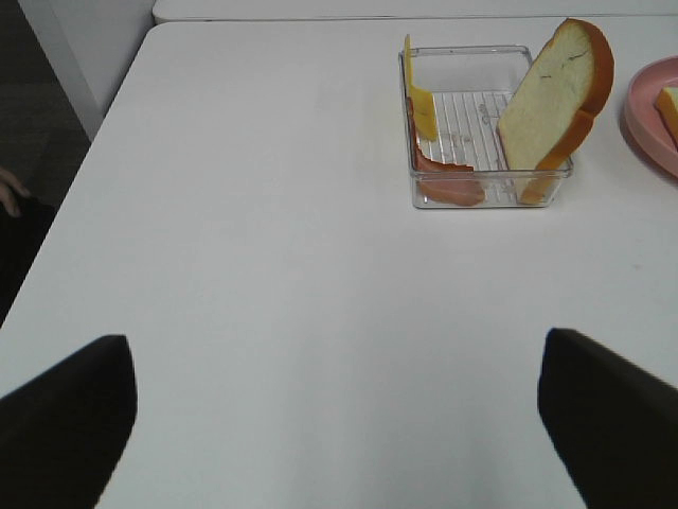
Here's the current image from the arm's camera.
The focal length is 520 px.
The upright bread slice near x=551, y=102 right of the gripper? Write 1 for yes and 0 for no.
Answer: 1
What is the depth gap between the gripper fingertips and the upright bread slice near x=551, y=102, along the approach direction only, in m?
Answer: approx. 0.343 meters
